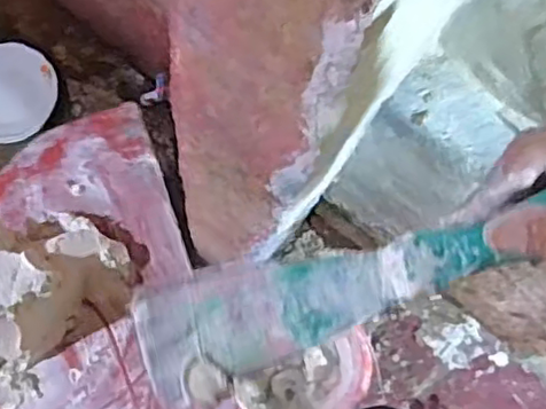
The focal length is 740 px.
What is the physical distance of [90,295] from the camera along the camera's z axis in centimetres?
31.3

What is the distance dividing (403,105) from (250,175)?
0.202 m

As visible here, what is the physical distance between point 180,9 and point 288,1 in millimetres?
118

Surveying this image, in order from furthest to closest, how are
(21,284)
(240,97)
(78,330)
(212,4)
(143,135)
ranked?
(240,97) → (212,4) → (143,135) → (78,330) → (21,284)

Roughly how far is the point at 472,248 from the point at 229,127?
340 mm

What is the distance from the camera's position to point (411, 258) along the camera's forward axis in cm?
29.3

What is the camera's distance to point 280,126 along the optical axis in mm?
535

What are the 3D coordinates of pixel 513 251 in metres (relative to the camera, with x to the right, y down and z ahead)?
(0.090, 0.018, 0.288)

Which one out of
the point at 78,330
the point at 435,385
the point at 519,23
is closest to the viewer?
the point at 78,330

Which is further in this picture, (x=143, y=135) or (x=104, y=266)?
(x=143, y=135)

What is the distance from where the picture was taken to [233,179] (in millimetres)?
728

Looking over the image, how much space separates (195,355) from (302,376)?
3.496ft

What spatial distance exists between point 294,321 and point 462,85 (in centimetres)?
53.1

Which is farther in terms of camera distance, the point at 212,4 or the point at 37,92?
the point at 37,92

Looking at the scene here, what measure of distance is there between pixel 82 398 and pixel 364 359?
1009 millimetres

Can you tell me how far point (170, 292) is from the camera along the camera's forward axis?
0.295 meters

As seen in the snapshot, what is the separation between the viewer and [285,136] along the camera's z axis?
546 millimetres

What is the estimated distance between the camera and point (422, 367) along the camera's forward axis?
141.1 cm

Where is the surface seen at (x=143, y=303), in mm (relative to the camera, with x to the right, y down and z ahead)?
(-52, 40, 294)

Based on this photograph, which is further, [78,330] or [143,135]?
[143,135]

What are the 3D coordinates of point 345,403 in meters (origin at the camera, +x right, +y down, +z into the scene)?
(0.122, 0.342, 1.273)

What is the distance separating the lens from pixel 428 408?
1.358 m

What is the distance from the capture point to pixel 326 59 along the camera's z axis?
412 mm
